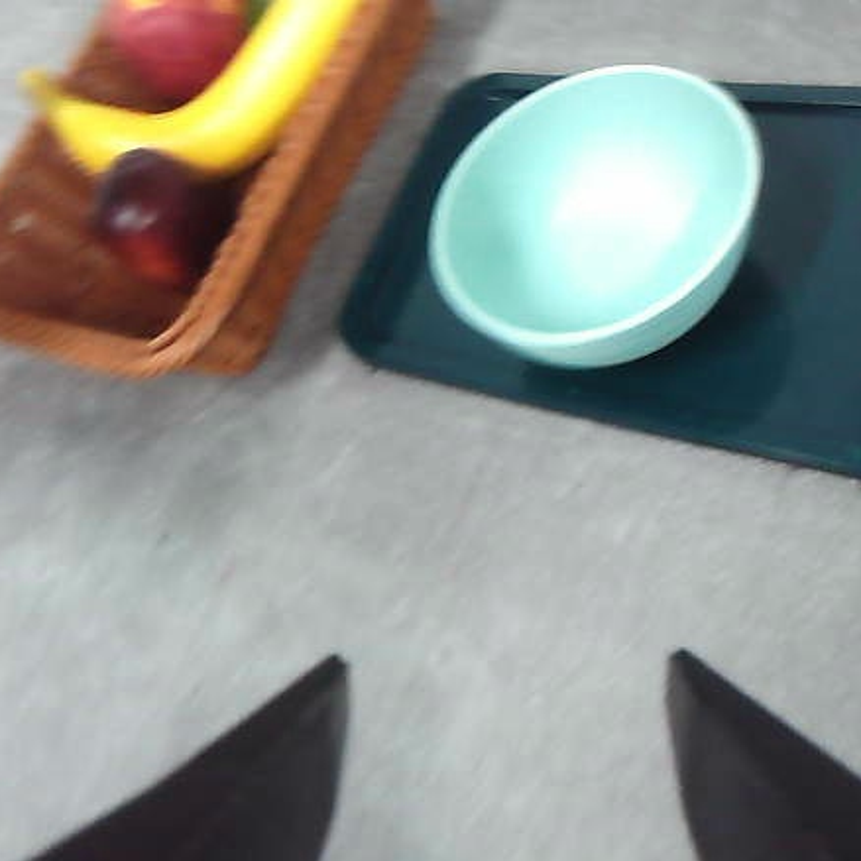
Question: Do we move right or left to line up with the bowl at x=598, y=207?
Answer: To line up with the bowl at x=598, y=207, the gripper must shift right.

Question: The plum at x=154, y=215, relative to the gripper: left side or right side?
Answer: The lateral correction needed for the plum at x=154, y=215 is to the left.

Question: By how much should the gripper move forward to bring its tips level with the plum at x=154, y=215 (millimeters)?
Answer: Depth-wise, along the approach, the plum at x=154, y=215 lies in front of the fingers by 310 millimeters.

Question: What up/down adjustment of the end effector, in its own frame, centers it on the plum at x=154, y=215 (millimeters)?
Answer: The TCP, moving up or down in the tool frame to center on the plum at x=154, y=215, needs to go 34 millimeters up.

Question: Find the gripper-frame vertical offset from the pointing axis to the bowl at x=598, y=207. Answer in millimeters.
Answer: The up/down offset of the bowl at x=598, y=207 from the tool axis, in the gripper's own frame, is 40 millimeters up.

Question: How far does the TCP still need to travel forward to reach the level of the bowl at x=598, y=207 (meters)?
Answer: Depth-wise, along the approach, the bowl at x=598, y=207 lies in front of the fingers by 0.285 meters.

